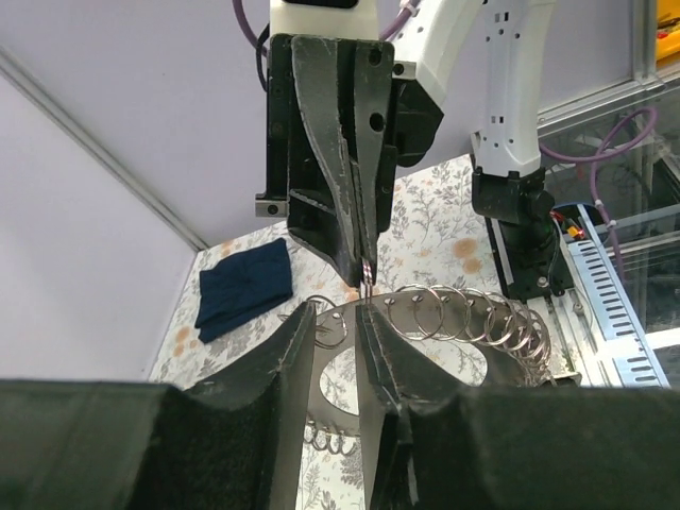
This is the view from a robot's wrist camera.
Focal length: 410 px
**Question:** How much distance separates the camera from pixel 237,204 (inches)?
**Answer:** 39.5 inches

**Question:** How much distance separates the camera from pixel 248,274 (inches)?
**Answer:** 33.0 inches

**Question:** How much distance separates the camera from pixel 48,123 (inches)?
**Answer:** 32.2 inches

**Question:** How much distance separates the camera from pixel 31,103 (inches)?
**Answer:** 31.4 inches

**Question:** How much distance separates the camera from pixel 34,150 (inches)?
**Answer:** 30.7 inches

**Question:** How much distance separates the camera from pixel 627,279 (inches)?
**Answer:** 19.9 inches

